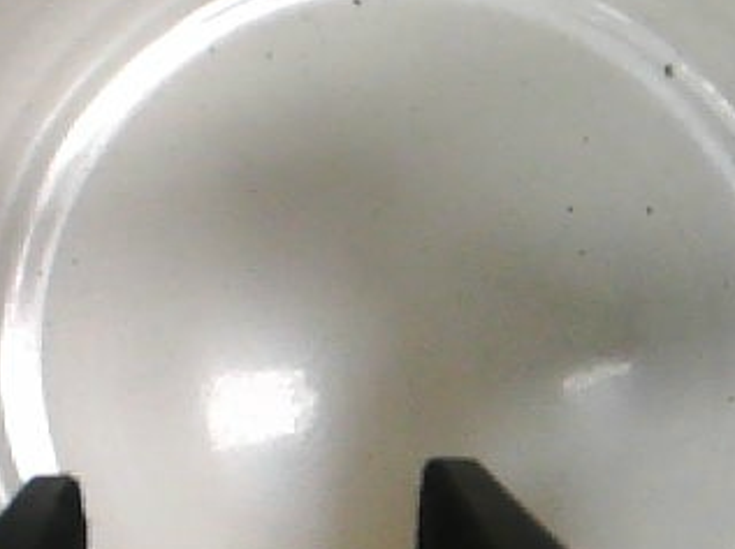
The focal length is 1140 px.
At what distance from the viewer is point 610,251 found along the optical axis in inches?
7.90

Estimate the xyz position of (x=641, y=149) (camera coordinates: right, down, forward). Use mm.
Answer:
(45, -21, 198)

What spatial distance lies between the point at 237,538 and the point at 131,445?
2.6 cm

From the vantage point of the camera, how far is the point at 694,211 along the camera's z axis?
19.8 centimetres

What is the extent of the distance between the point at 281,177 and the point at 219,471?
0.06 m

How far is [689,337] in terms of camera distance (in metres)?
0.20

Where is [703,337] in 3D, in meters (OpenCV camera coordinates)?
(0.056, 0.010, 0.200)

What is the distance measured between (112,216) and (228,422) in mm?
44

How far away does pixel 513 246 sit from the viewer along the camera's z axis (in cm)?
20.3

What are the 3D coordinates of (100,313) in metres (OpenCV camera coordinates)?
(-0.049, 0.007, 0.209)

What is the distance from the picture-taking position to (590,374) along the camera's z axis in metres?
0.20

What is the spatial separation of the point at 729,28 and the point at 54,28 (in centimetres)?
11.0

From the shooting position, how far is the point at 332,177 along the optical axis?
0.20 m

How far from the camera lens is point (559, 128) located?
0.655 ft

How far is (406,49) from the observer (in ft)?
0.66

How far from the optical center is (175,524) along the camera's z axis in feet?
0.70

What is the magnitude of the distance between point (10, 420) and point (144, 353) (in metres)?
0.03

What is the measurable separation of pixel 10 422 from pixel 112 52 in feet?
0.23
